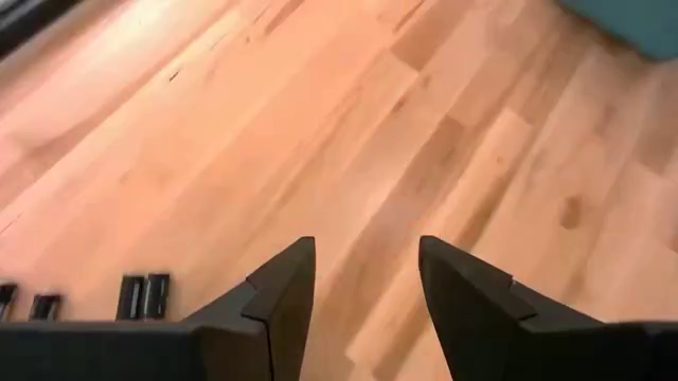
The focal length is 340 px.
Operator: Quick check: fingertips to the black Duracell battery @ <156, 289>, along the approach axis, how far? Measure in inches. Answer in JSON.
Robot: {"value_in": 4}
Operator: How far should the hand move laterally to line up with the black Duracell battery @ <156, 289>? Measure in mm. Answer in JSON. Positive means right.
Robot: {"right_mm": -145}
